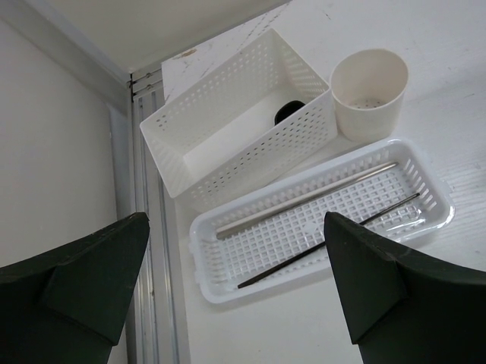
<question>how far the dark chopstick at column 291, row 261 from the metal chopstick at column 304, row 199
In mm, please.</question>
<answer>Roughly 75 millimeters.</answer>
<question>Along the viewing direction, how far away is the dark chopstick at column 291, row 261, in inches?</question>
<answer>Roughly 13.4 inches.</answer>
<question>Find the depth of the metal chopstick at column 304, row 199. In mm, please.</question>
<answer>Roughly 360 millimeters.</answer>
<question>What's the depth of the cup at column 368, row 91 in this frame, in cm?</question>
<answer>Roughly 36.5 centimeters.</answer>
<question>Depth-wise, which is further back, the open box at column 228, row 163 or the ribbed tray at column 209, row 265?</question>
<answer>The ribbed tray.</answer>
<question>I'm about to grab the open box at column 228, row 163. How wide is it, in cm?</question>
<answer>Roughly 20.3 centimeters.</answer>
